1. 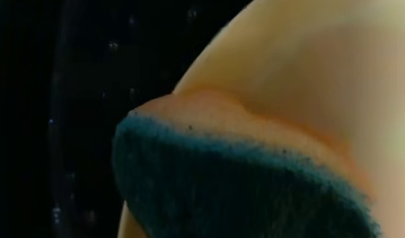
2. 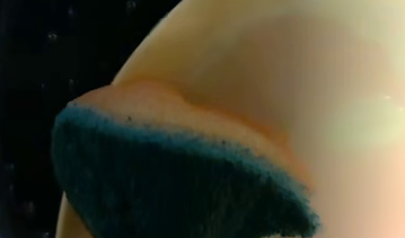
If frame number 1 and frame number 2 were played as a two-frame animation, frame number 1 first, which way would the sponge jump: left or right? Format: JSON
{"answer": "left"}
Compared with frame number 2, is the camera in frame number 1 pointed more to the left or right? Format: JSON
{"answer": "left"}
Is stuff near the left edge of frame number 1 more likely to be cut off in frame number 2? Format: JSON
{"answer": "yes"}
